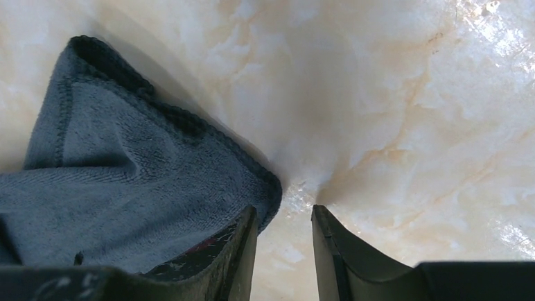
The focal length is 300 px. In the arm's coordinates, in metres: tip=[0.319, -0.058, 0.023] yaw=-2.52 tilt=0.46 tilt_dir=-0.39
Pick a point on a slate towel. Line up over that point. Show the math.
Slate towel: pixel (137, 180)
Where the gripper would land: (291, 199)
Error right in the image ≈ -0.079 m
Error up in the image ≈ 0.008 m
Image right, in the arm's axes = (cos(yaw), sin(yaw)) = (cos(-2.52), sin(-2.52)) = (-0.813, -0.582)
Image up, in the arm's axes = (-sin(yaw), cos(yaw)) = (0.582, -0.813)
Move = error right × image right + error up × image up = -0.079 × (-0.813, -0.582) + 0.008 × (0.582, -0.813) = (0.069, 0.039) m
Goal = tip + move = (0.319, -0.058) + (0.069, 0.039) = (0.388, -0.019) m
Length of the move = √(0.069² + 0.039²) = 0.079 m
Already lined up (within 0.02 m)? 0.079 ≥ 0.02, so no
